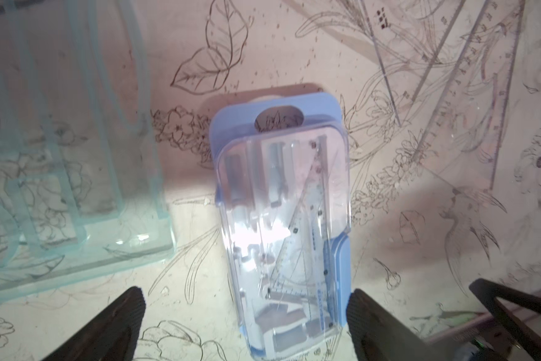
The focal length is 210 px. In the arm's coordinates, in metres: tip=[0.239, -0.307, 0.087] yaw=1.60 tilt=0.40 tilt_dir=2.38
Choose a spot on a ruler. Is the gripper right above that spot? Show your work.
Ruler: at (461, 138)
Spot straight below the gripper: (219, 231)
Gap right in the image ≈ 0.257 m
Gap up in the image ≈ 0.067 m
Image right, in the arm's axes = (cos(yaw), sin(yaw)) = (cos(1.60), sin(1.60)) = (-0.029, 1.000)
Image up, in the arm's axes = (-sin(yaw), cos(yaw)) = (-1.000, -0.029)
Move = gap right × image right + gap up × image up = 0.257 × (-0.029, 1.000) + 0.067 × (-1.000, -0.029) = (-0.074, 0.255) m
Target = tip + move = (0.239, -0.307) + (-0.074, 0.255) = (0.165, -0.052) m
Distance to move = √((-0.074)² + 0.255²) = 0.266 m
Lined up (within 0.02 m)? 0.266 ≥ 0.02, so no
